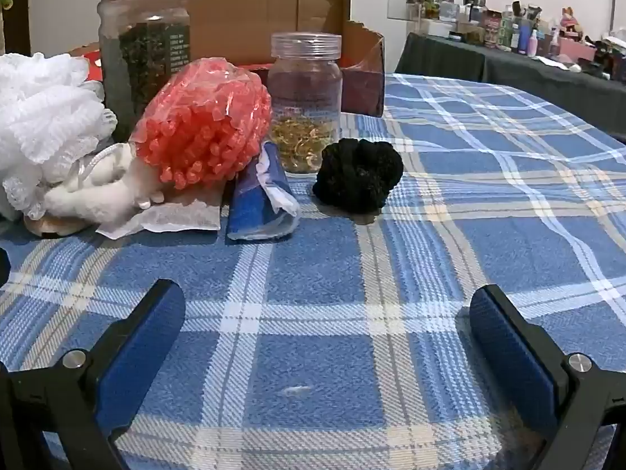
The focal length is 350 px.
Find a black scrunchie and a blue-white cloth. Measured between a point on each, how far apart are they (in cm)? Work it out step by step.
Black scrunchie: pixel (357, 177), depth ~ 15.3 cm
Blue-white cloth: pixel (323, 406), depth ~ 7.7 cm
Offset across the image ~ 6.3 cm
Depth offset = 15.3 - 7.7 = 7.6 cm
Total distance = sqrt(offset across the image**2 + depth offset**2) = sqrt(6.3**2 + 7.6**2) = 9.9 cm
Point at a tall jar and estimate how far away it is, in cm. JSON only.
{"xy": [145, 22], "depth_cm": 15.2}
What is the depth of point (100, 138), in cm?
15.2
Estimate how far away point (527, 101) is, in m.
0.399
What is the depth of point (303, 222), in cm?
15.6
